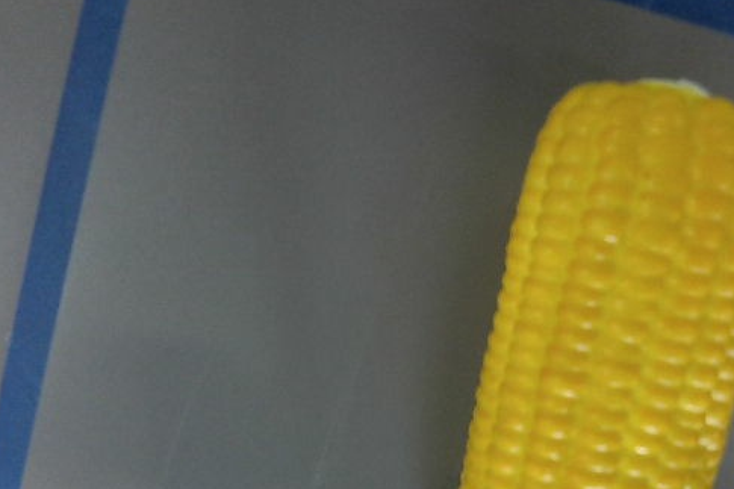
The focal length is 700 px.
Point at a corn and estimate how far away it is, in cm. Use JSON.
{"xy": [646, 235], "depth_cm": 11.5}
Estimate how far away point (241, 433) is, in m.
0.169
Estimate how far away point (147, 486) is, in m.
0.172
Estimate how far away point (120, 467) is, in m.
0.171
